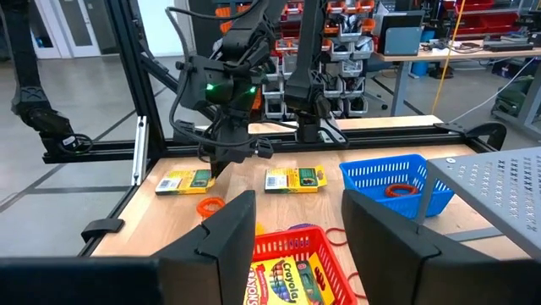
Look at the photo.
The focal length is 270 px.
Using clock directions with 12 straight ahead, is the blue plastic basket at 368,174 nearer 9 o'clock or 3 o'clock for someone behind the camera facing the same way?
3 o'clock.
To find the blue plastic basket at 368,174 in a copy of this photo flipped top-to-bottom, should you look on the left or right?
Right.
